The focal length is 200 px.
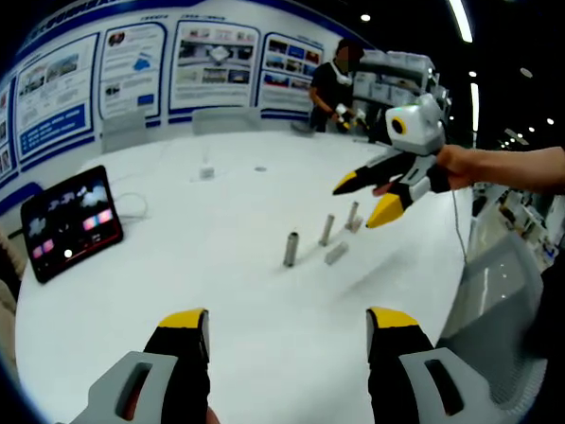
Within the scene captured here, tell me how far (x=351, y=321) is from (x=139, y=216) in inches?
16.40

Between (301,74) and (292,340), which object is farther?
(301,74)

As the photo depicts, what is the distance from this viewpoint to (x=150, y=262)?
9.77 inches

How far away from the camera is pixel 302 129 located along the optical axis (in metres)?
1.145

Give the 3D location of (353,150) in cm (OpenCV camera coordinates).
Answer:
(40.3, -35.1, 106.1)

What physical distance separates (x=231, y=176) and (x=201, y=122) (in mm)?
640

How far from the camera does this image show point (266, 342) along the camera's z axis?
7.28 inches

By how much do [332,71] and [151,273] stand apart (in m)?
1.644

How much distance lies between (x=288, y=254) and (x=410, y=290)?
0.211 meters

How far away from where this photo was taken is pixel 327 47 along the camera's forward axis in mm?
2110

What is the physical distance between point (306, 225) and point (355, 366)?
0.263m

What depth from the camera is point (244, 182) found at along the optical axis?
0.509m

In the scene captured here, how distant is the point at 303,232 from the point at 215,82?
209.5 cm

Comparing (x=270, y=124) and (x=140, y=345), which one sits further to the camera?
(x=270, y=124)

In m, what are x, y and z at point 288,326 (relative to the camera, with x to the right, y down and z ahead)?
(0.006, 0.131, 0.205)

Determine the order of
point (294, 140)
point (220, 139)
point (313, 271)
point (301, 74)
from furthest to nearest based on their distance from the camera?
point (301, 74)
point (294, 140)
point (220, 139)
point (313, 271)

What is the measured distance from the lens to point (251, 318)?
20.8 cm

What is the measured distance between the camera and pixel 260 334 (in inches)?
7.57

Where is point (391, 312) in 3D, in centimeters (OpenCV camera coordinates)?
(5.9, 5.4, 8.8)

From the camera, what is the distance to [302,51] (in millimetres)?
1993

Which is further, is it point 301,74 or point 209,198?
point 301,74

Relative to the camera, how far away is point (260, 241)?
1.068ft

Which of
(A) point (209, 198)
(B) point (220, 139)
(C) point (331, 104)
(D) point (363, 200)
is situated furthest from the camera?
(C) point (331, 104)
